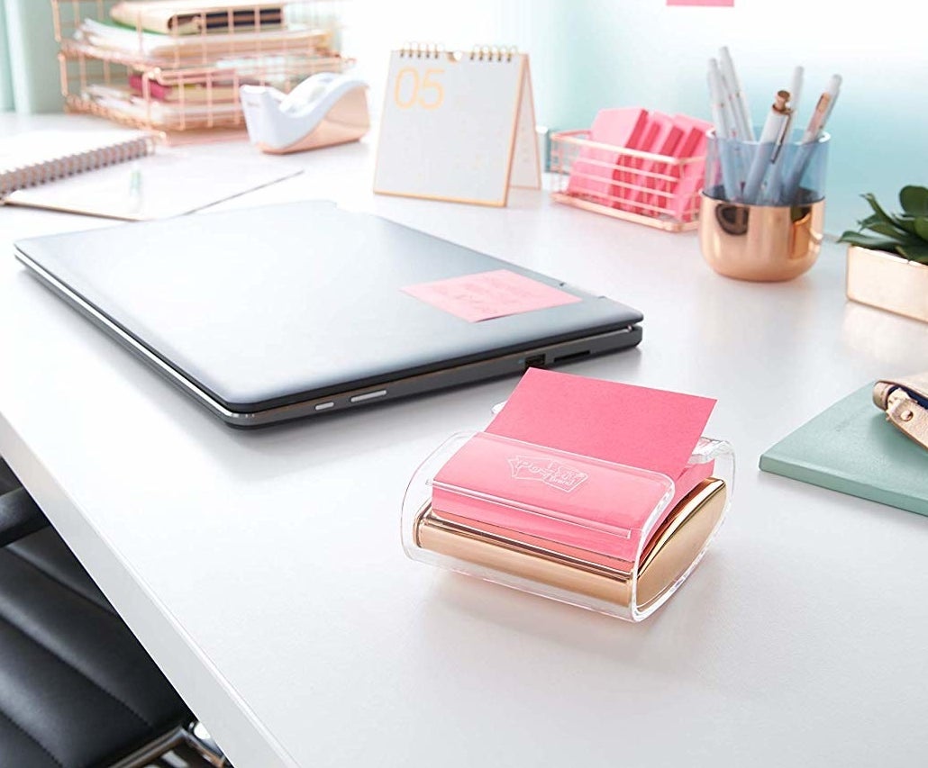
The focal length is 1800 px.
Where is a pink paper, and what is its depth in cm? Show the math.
Pixel: (575, 463)
Edge pixels: (432, 496), (700, 435)
Size in the image = sqrt((700 - 432)**2 + (496 - 435)**2) = 275 px
Actual size ~ 11.2 cm
Distance = focal length * actual size / size in the image = 1800 * 11.2 / 275 = 73.3 cm
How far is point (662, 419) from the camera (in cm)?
75.4
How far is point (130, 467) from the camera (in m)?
0.805
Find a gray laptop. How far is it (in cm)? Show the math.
Pixel: (308, 308)
Edge pixels: (16, 252), (638, 340)
Size in the image = sqrt((638 - 16)**2 + (340 - 252)**2) = 628 px
Actual size ~ 32.6 cm
Distance = focal length * actual size / size in the image = 1800 * 32.6 / 628 = 93.4 cm
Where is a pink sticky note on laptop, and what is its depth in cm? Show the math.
Pixel: (490, 295)
Edge pixels: (403, 289), (579, 297)
Size in the image = sqrt((579 - 403)**2 + (297 - 289)**2) = 176 px
Actual size ~ 9.5 cm
Distance = focal length * actual size / size in the image = 1800 * 9.5 / 176 = 97.2 cm
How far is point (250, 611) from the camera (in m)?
0.708
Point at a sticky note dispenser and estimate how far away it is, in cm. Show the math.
Pixel: (566, 521)
Edge pixels: (404, 508), (714, 532)
Size in the image = sqrt((714 - 404)**2 + (532 - 508)**2) = 311 px
Actual size ~ 12.4 cm
Distance = focal length * actual size / size in the image = 1800 * 12.4 / 311 = 71.8 cm
